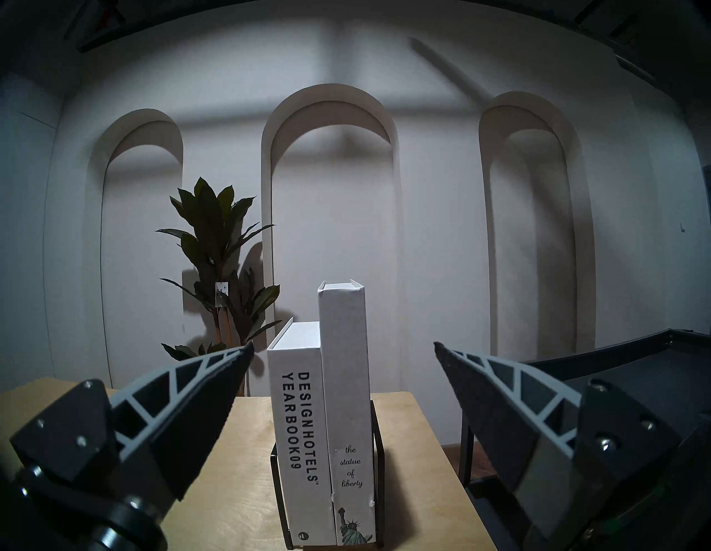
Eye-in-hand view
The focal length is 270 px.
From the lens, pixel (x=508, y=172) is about 171 cm away.
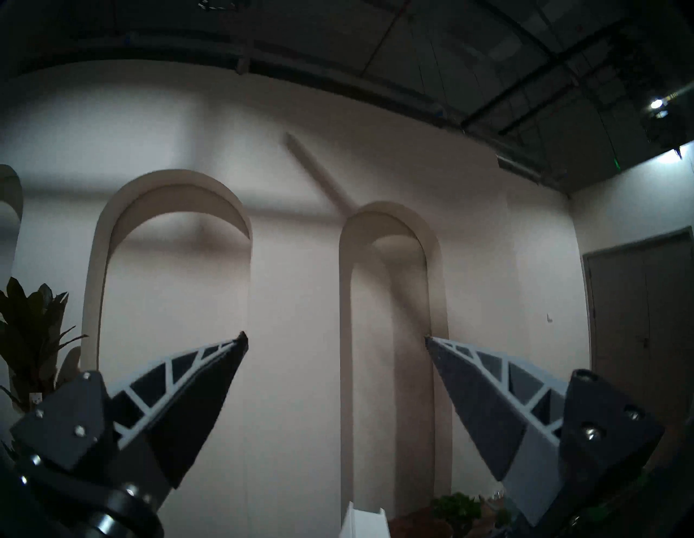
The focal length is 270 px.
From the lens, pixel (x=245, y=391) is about 124 cm away.
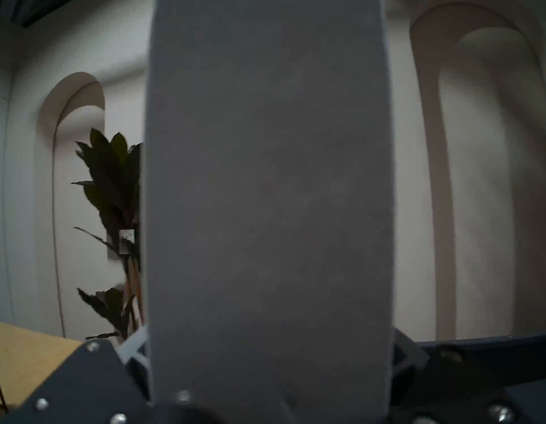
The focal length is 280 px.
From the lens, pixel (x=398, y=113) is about 121 cm away.
